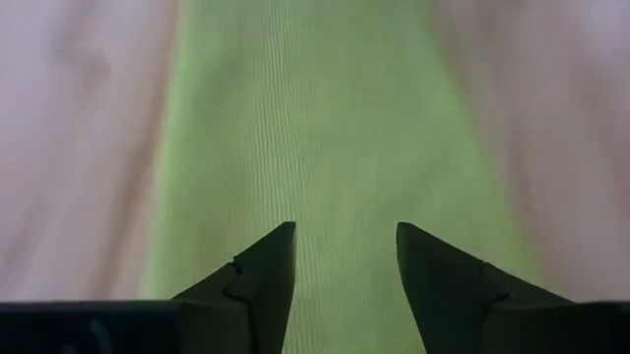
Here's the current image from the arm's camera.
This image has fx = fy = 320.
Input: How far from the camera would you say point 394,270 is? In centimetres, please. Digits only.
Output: 14.1
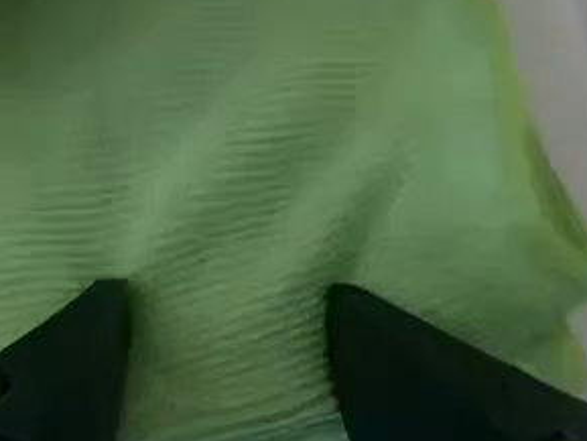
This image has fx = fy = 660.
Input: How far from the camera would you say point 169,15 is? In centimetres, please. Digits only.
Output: 12.7
